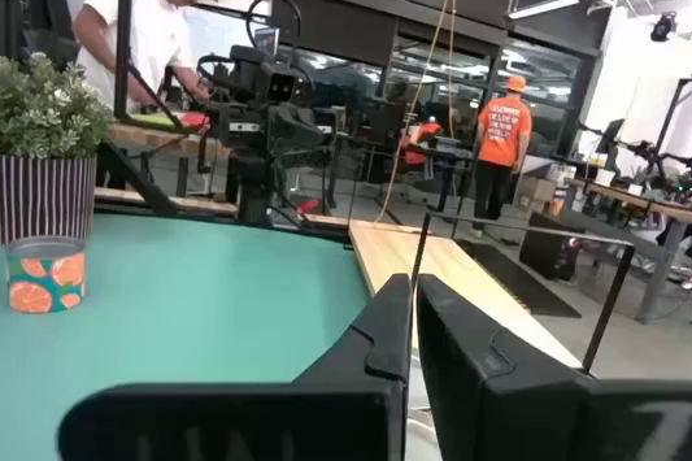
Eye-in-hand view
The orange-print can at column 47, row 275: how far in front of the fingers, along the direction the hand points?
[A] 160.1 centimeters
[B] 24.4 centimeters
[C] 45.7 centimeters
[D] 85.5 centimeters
B
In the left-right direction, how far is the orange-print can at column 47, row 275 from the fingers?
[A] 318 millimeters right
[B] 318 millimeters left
B
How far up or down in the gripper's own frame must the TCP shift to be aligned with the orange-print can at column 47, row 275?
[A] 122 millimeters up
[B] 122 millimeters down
B
